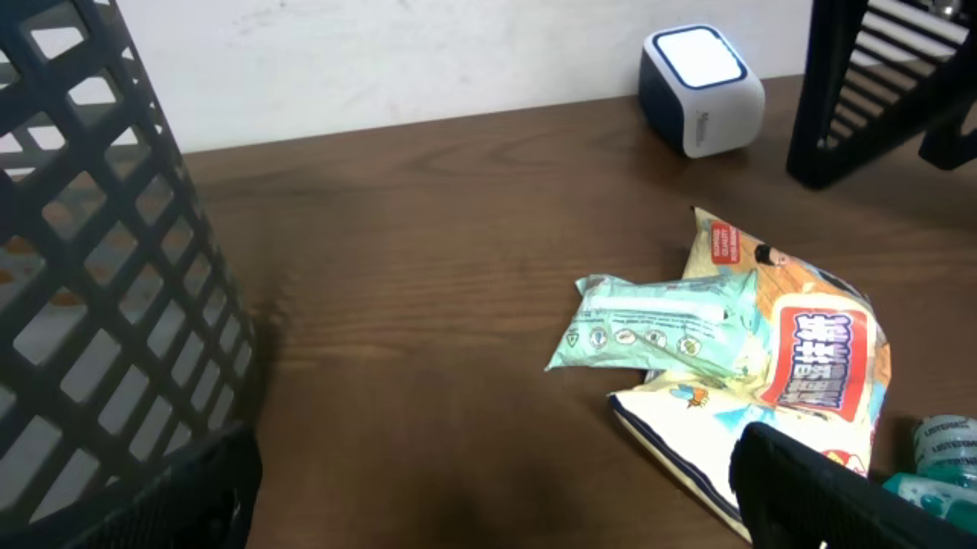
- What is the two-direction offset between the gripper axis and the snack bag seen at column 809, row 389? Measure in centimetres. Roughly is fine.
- Aligning the claw with the snack bag seen at column 809, row 389 in the gripper frame takes 17 cm right and 9 cm down.
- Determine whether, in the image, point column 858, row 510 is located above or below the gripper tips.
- In the image, point column 858, row 510 is below the gripper tips.
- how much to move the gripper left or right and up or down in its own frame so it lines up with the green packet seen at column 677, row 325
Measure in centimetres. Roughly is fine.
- It's 11 cm right and 8 cm down in the gripper's frame.
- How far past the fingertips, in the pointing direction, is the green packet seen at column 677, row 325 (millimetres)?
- 171 mm.
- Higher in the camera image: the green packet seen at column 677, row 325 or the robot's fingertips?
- In the camera image, the green packet seen at column 677, row 325 appears higher than the robot's fingertips.
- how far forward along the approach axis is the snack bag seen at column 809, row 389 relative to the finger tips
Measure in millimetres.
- Approximately 134 mm.
